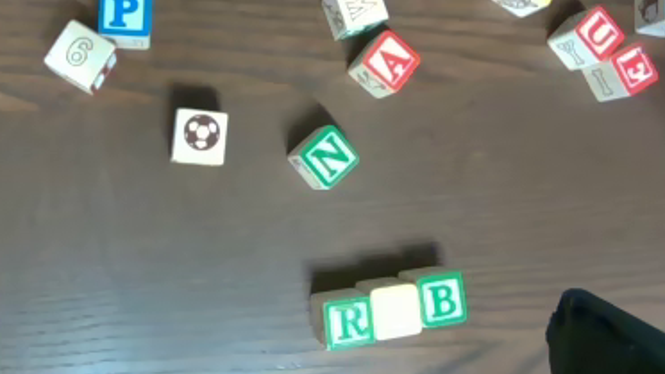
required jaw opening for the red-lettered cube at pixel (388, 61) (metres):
0.04
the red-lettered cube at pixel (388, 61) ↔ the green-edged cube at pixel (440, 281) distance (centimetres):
14
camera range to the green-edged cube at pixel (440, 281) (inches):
14
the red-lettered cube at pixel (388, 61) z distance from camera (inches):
14
